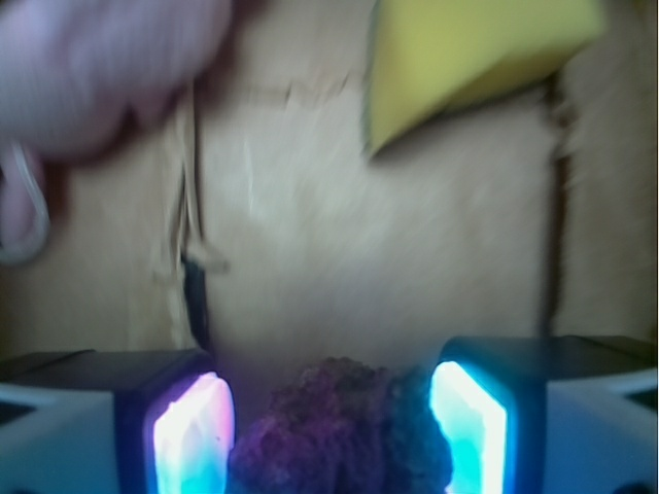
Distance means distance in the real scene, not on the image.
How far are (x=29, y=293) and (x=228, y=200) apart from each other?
6.5 cm

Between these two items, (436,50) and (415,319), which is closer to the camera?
(436,50)

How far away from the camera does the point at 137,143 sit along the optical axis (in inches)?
3.62

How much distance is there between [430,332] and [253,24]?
0.10 meters

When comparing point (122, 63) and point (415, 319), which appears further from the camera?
point (415, 319)

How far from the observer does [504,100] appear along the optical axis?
0.320ft

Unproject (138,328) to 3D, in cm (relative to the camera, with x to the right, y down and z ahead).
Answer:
(-4.9, 2.2, 9.4)

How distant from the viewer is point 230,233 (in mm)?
95

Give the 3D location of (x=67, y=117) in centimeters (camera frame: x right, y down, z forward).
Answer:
(-5.4, -3.0, 7.0)

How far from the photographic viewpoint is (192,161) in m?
0.09

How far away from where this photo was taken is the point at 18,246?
87 millimetres

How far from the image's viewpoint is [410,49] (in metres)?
0.07

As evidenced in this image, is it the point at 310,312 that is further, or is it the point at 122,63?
the point at 310,312

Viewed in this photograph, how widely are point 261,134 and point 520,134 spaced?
0.253 feet

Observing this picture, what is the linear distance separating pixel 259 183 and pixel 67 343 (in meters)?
0.07

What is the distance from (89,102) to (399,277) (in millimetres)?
89

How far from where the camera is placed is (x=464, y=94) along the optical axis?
0.259ft

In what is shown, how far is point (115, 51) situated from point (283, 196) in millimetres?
51

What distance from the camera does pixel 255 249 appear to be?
96mm

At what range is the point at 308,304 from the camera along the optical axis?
0.321 feet

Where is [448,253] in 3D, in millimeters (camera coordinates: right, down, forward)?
(40, 1, 99)
